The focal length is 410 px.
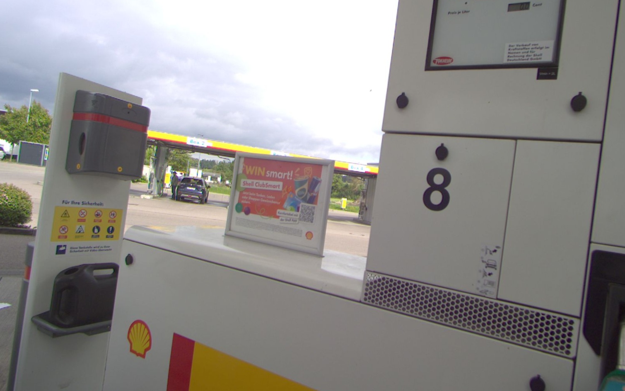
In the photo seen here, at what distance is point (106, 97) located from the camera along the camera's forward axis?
2.14 metres

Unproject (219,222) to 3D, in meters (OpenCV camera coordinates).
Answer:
(-3.77, 1.07, 16.81)

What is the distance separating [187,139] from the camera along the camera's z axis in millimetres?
23885

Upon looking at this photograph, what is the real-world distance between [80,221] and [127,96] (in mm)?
11776

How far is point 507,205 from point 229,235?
20.6 metres

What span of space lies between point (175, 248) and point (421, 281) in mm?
5381

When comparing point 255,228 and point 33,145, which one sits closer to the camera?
point 255,228

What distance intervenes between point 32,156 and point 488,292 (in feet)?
166

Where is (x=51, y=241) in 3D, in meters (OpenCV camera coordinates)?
(-4.91, 0.83, 7.94)

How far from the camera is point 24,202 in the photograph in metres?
8.50

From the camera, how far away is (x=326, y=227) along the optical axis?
22.4 metres

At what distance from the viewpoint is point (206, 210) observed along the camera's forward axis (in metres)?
21.7

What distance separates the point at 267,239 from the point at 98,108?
41.2ft

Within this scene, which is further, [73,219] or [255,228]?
[255,228]

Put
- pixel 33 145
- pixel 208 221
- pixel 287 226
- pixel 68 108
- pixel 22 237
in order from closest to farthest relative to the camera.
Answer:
pixel 68 108 < pixel 22 237 < pixel 208 221 < pixel 287 226 < pixel 33 145

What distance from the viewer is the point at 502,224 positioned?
26987 millimetres

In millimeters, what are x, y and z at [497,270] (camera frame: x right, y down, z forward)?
(6587, 2558, 14216)

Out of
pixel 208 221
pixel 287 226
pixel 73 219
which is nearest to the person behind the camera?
pixel 73 219

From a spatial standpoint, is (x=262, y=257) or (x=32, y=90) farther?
(x=32, y=90)

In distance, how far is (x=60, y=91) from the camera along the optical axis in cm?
201

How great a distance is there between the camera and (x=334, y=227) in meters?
22.8

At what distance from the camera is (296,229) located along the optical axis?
18.1 meters

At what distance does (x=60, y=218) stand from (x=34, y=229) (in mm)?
2809
